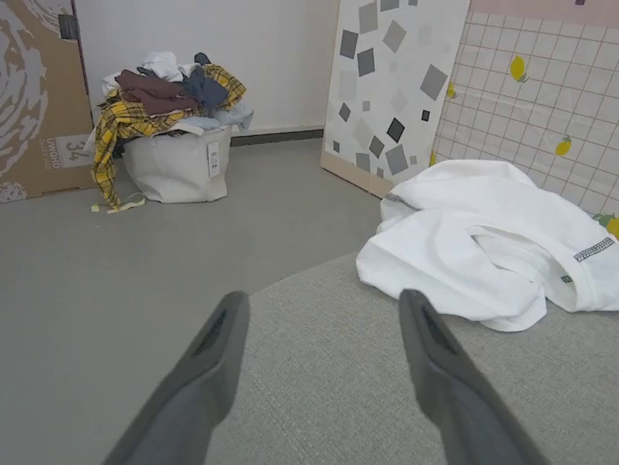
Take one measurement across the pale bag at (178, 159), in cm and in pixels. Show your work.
Physical span ≈ 22.1 cm
Edges: (176, 136), (184, 202)
Span in pixels = √((184 − 176)² + (202 − 136)²) = 66 px
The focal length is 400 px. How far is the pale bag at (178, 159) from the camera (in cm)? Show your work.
Depth = focal length × physical span / span in pixels = 400 × 22.1 / 66 = 133.9 cm
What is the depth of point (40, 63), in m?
1.092
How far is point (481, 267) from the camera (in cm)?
34.7
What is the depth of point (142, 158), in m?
1.245
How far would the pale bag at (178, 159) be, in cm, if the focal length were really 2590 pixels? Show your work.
Depth = focal length × physical span / span in pixels = 2590 × 22.1 / 66 = 867.3 cm
